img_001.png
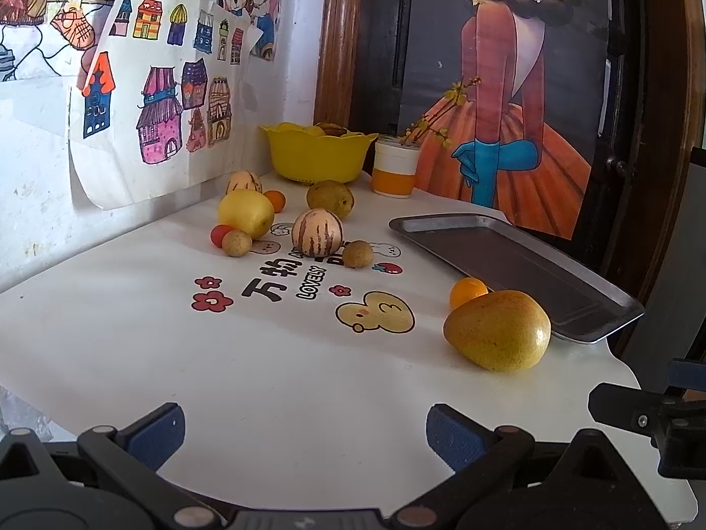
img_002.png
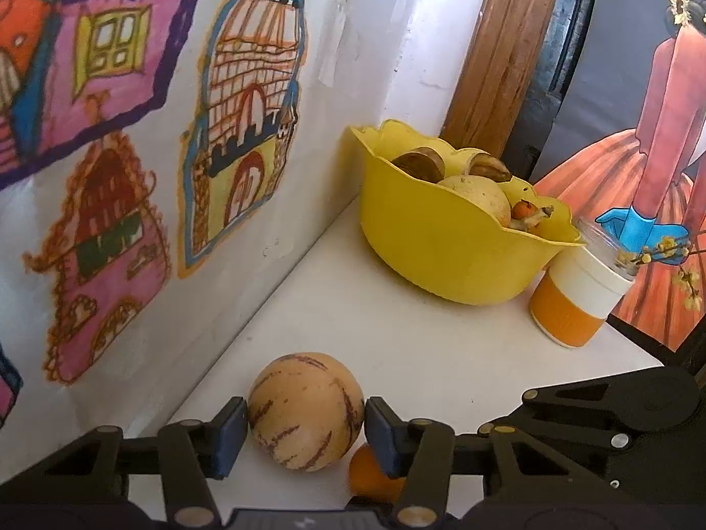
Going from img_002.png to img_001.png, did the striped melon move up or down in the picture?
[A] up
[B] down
[A]
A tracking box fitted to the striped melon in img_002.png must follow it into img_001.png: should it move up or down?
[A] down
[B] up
[B]
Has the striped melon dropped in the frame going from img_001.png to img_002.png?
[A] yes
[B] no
[A]
